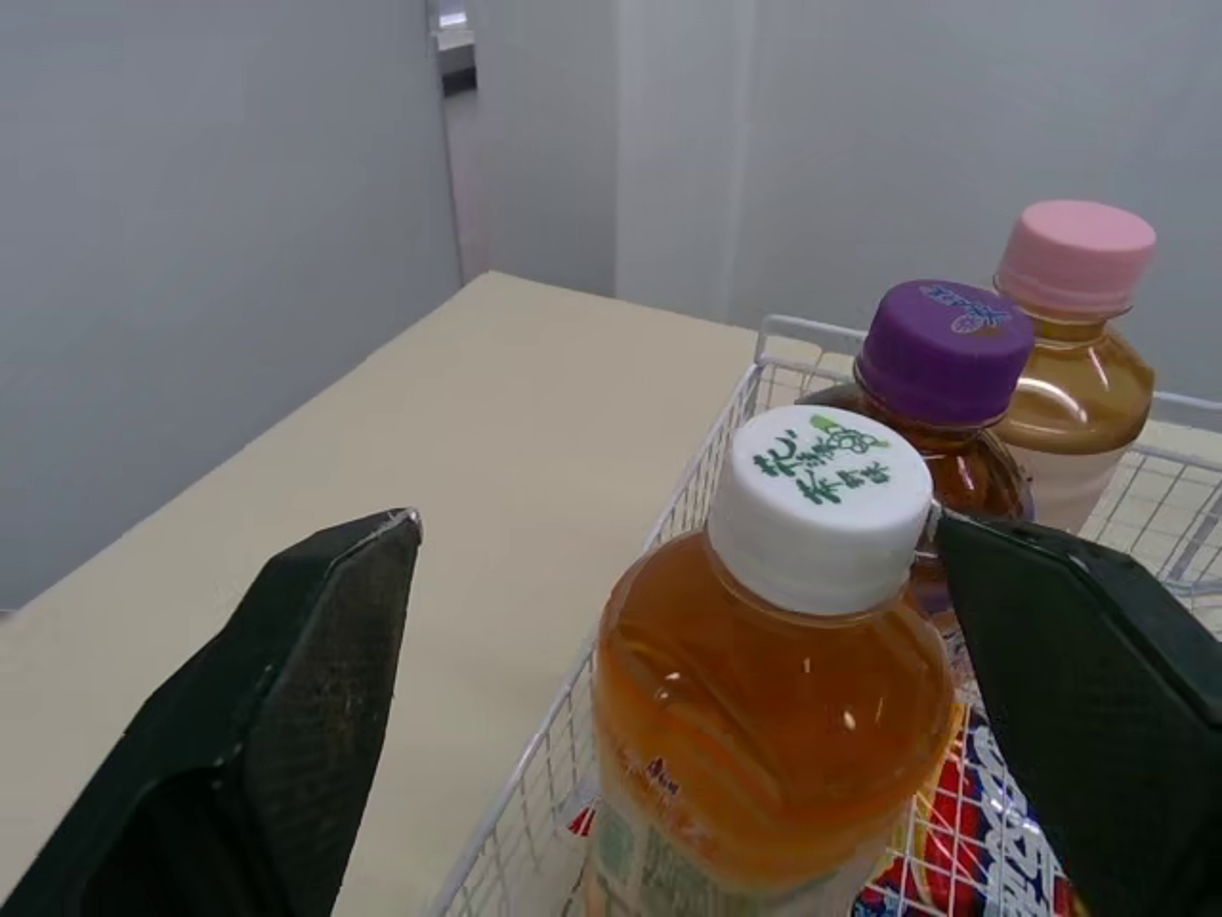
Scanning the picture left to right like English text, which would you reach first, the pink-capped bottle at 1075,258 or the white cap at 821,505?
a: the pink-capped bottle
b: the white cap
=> b
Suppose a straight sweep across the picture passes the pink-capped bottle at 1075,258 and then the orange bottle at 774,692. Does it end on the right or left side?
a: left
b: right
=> a
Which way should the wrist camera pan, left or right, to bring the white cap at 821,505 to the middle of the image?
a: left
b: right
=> b
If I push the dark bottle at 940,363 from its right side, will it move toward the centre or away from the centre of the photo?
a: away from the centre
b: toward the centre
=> b
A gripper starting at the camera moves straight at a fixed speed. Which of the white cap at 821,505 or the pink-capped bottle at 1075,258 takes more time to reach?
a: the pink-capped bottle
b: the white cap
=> a
